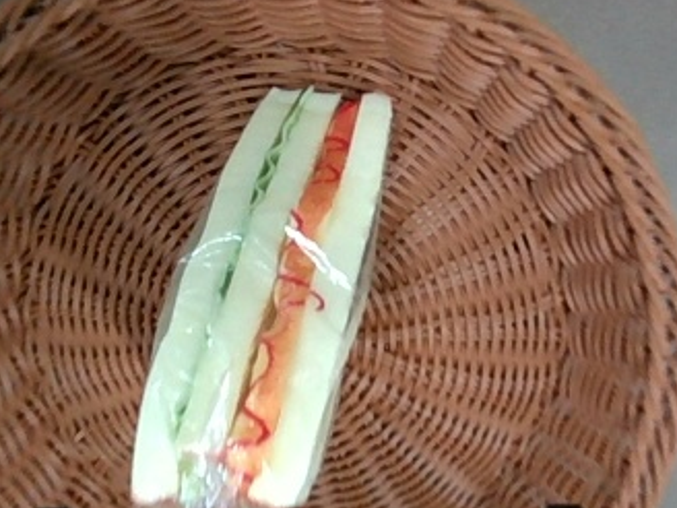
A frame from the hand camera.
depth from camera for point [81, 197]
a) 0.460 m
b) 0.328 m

b)

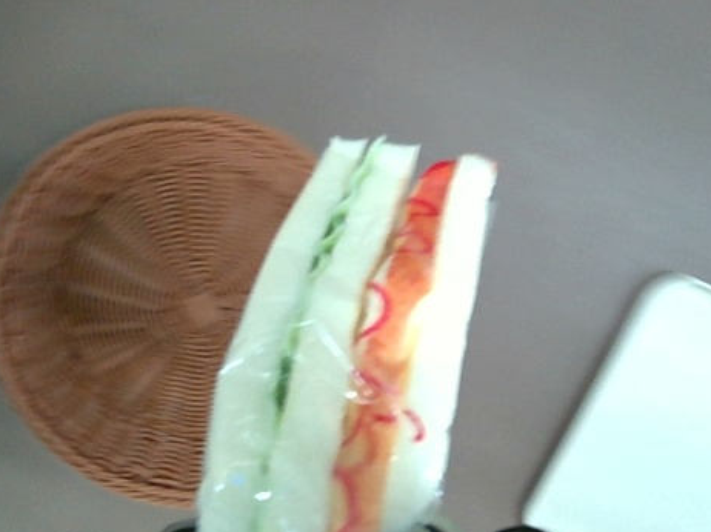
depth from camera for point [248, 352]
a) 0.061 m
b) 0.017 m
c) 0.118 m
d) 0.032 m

c)

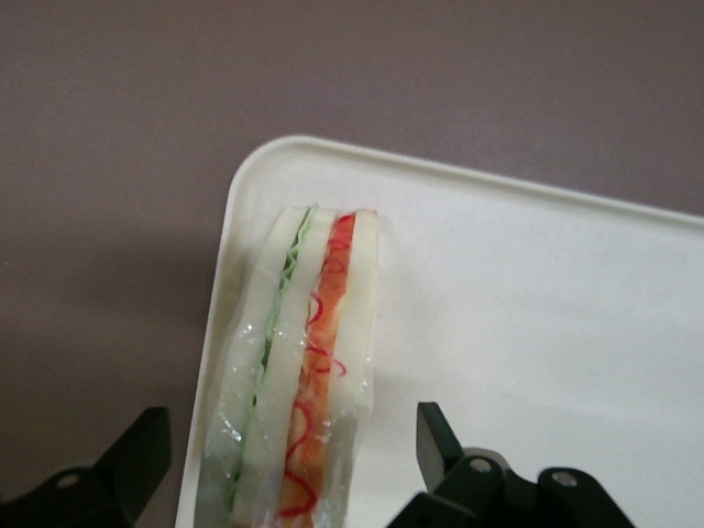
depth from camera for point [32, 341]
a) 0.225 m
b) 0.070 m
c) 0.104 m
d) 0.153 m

a)

